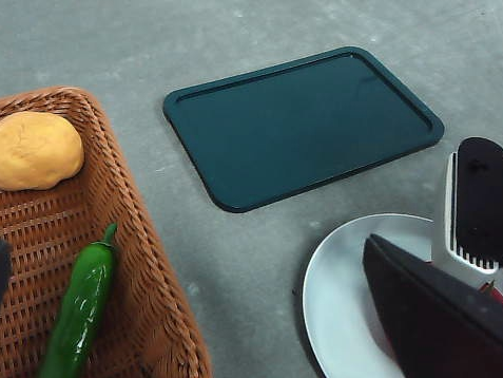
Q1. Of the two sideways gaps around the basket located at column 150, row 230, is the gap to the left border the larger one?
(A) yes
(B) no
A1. B

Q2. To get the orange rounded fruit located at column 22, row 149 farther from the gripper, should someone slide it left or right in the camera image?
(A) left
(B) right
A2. A

